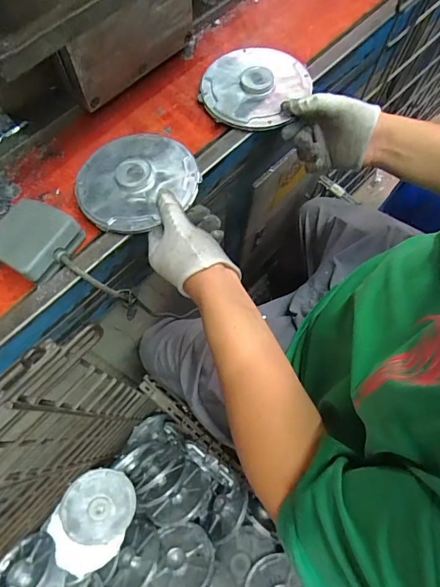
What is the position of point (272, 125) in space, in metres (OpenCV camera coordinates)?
(0.066, -0.214, 0.494)

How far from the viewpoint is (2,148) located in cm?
47.2

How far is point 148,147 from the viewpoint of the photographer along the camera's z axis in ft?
1.559

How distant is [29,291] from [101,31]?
11.18 inches

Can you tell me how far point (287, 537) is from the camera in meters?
0.303

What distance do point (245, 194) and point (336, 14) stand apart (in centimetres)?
31.2

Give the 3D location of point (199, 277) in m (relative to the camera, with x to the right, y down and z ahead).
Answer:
(-0.020, -0.016, 0.380)

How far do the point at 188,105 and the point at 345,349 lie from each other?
0.373 metres

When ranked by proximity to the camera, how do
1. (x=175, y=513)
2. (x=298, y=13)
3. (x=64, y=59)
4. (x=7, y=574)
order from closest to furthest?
(x=64, y=59)
(x=298, y=13)
(x=7, y=574)
(x=175, y=513)

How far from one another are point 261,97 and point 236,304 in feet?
0.960

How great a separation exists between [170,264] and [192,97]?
0.266 m

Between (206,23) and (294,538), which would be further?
(206,23)

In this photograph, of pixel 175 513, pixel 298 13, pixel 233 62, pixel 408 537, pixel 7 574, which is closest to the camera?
pixel 408 537

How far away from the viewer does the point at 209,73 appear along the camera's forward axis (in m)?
0.524

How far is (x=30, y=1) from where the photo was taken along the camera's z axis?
35.2cm

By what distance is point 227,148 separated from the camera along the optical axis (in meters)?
0.490

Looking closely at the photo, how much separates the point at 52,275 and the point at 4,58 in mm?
201

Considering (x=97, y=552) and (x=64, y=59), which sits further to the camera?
(x=97, y=552)

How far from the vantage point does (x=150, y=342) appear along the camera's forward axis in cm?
69.3

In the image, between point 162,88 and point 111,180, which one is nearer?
point 111,180

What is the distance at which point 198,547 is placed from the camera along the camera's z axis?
0.775 metres

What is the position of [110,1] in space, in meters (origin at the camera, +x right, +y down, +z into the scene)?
(-0.106, -0.282, 0.375)

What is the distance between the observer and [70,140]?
1.630ft
